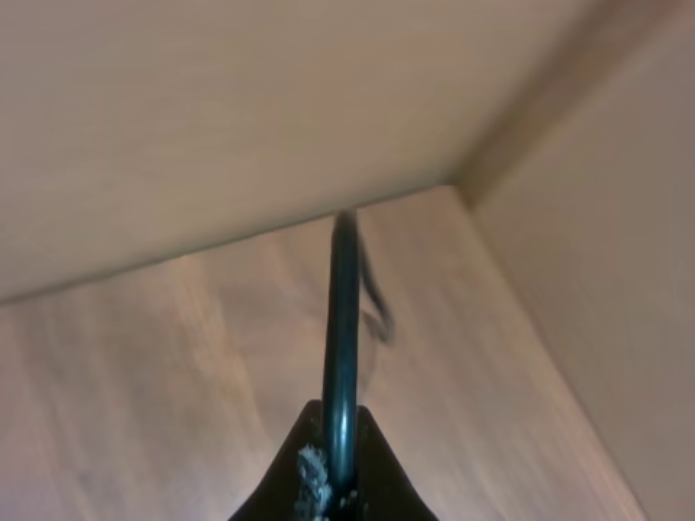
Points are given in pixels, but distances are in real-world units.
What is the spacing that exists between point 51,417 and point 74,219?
18.7 cm

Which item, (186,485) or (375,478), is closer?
(375,478)

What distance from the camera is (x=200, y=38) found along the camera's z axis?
30.7 centimetres

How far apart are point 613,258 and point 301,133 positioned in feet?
1.172

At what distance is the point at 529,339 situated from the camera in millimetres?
623

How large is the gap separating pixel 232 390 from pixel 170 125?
0.890 feet

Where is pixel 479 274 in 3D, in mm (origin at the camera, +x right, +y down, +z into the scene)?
(181, 19, 646)

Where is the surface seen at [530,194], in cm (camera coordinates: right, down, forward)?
(22.7, -8.2, 58.4)

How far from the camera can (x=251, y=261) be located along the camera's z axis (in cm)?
55.7

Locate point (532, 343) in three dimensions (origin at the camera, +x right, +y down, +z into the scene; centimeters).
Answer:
(24.4, 11.0, 62.1)

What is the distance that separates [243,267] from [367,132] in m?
0.209

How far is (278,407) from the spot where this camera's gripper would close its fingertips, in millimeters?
423

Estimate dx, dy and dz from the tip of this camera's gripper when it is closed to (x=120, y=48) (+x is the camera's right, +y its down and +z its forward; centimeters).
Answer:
(-13.8, -16.4, 19.1)

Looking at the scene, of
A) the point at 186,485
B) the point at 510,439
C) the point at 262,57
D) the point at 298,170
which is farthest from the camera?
the point at 510,439

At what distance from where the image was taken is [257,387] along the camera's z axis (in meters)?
0.497

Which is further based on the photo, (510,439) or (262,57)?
(510,439)

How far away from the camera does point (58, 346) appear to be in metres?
0.459

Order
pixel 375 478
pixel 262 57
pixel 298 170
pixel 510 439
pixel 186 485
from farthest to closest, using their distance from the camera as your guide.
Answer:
1. pixel 510 439
2. pixel 298 170
3. pixel 186 485
4. pixel 262 57
5. pixel 375 478

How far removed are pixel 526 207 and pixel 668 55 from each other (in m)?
0.222

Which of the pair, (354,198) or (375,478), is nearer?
(375,478)

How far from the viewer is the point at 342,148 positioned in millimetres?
499

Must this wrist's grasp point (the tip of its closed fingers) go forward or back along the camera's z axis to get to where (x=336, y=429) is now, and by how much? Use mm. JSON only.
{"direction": "back", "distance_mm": 19}

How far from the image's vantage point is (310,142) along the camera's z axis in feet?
1.534

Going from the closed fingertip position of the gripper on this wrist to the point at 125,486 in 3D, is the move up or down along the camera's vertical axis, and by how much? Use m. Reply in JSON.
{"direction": "down", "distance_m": 0.174}

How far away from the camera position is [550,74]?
1.694ft

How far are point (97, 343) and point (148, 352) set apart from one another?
5.0 cm

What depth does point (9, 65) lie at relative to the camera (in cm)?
26.7
